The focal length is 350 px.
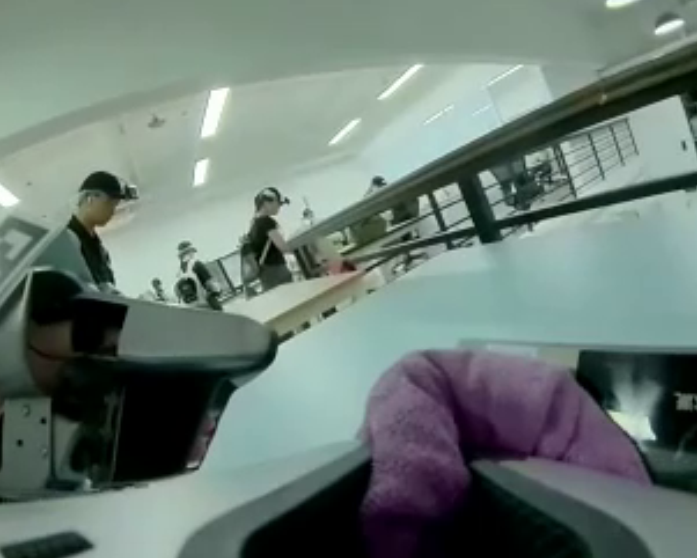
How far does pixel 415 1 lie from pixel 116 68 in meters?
2.508

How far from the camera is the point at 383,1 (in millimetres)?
2498

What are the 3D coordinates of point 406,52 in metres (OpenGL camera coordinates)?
(0.457, 2.060, -2.790)

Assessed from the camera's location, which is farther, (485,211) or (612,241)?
(485,211)

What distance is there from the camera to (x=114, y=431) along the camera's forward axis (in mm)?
185

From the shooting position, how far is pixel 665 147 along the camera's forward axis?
14.707ft

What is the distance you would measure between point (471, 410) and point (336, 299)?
1.280 metres

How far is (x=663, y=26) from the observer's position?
3260 millimetres

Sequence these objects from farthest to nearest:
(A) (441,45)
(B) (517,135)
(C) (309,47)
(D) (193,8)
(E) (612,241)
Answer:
(A) (441,45), (C) (309,47), (D) (193,8), (B) (517,135), (E) (612,241)

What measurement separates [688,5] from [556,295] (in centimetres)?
668.8

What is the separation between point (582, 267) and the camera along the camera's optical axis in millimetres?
421

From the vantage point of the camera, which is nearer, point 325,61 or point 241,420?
point 241,420

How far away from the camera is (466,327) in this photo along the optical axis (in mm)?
428

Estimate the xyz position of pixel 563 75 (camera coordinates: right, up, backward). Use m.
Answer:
(3.349, 3.327, -4.414)

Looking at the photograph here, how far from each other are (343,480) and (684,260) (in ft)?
1.439

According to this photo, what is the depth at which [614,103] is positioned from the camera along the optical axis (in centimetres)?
50.4

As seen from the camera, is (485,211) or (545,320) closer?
(545,320)

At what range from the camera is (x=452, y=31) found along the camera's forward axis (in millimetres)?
2935

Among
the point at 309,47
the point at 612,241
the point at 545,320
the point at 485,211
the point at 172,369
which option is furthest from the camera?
the point at 309,47

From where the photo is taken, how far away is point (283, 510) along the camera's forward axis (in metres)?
0.070

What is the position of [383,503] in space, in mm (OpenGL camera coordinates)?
(7, -60, -84)

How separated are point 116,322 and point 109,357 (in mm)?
18

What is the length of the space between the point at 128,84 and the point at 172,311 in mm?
2406
